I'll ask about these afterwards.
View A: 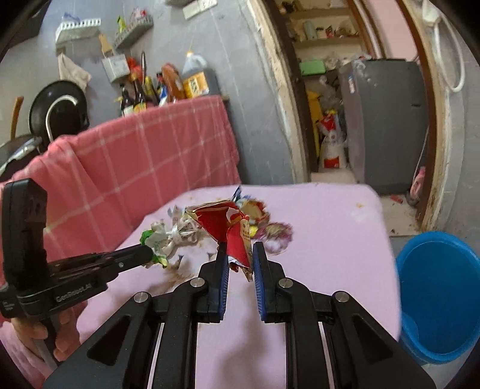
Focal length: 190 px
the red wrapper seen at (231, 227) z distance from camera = 13 centimeters
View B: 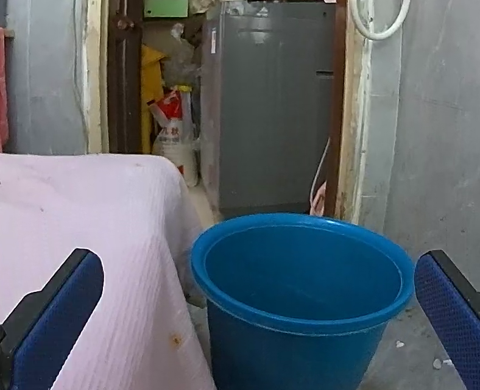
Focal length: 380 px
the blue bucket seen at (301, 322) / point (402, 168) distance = 79 centimeters
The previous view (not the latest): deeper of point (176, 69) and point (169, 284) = point (176, 69)
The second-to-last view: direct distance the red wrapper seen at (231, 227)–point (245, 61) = 72 centimeters
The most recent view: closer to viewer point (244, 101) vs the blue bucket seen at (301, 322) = the blue bucket seen at (301, 322)
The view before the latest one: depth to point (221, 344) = 13 centimeters
